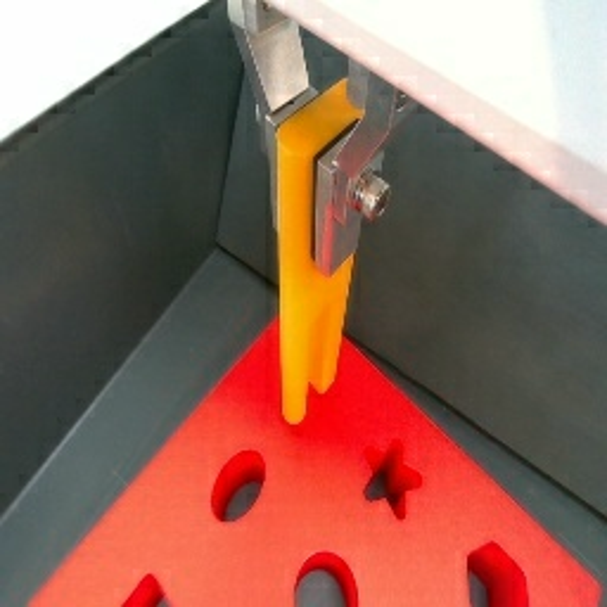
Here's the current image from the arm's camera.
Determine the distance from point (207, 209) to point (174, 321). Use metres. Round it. Between point (207, 209) and point (174, 321), the distance is 0.09 m.
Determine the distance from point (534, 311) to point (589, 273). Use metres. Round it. Between point (534, 311) and point (589, 273), the distance is 0.04 m.
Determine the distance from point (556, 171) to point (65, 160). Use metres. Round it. Between point (556, 171) and point (65, 160), the distance is 0.27 m.
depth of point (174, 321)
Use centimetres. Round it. Point (174, 321) has a depth from the camera of 34 cm.
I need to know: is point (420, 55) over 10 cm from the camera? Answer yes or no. No
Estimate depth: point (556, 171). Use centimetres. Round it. The camera sees point (556, 171) at a depth of 6 cm.
